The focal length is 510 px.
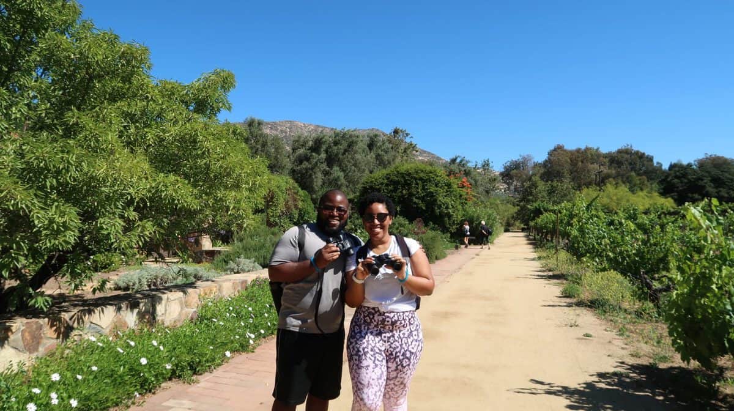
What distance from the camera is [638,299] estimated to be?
7.87 m

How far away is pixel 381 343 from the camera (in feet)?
8.44

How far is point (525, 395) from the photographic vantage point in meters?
4.19

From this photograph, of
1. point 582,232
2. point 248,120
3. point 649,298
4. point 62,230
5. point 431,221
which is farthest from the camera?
point 248,120

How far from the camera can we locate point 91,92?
4602mm

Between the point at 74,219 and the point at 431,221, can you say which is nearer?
the point at 74,219

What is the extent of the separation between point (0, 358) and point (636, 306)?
8.48 meters

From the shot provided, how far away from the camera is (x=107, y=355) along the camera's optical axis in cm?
375

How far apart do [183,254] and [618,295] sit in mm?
6810

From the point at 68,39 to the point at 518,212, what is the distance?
4922cm

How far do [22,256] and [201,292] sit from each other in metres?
2.34

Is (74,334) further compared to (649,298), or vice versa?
(649,298)

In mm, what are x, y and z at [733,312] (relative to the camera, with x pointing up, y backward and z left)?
(-740, -3506, -2544)

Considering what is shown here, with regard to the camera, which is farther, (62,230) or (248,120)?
(248,120)

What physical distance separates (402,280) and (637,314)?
6.56 meters

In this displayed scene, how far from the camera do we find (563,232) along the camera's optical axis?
53.1 ft

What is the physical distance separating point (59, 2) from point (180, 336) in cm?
321

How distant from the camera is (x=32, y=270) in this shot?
4215mm

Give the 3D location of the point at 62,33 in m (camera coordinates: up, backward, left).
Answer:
(1.58, -4.67, 2.82)

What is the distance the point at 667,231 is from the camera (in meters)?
8.01

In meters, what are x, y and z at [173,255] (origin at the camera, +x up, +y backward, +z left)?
(-0.53, -5.41, 2.07)

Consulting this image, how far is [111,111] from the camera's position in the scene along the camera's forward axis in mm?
4363

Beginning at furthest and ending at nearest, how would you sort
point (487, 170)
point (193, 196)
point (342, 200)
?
point (487, 170) → point (193, 196) → point (342, 200)
